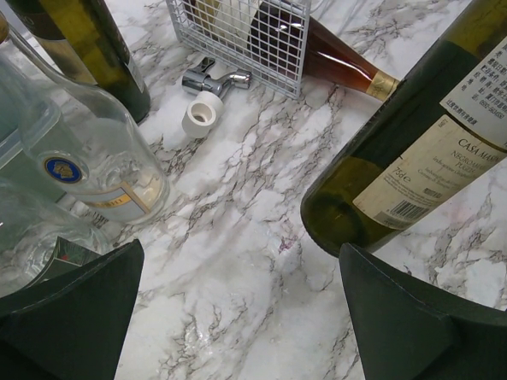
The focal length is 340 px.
Query: With x set to the white cap located at (204,111)'s center column, would img[:, :x] contain the wine bottle located at (453,119)'s center?
A) yes
B) no
Result: B
Query: With two side-by-side cameras at this spot, which would have the smaller pixel offset between views: the wine bottle located at (453,119) or the white cap located at (204,111)?
A) the white cap
B) the wine bottle
Result: A
Query: If the wine bottle located at (453,119) and the white cap located at (204,111) swapped places, on which side of the white cap located at (204,111) would the wine bottle located at (453,119) then be in the image, left or right?
A) left
B) right
Result: A
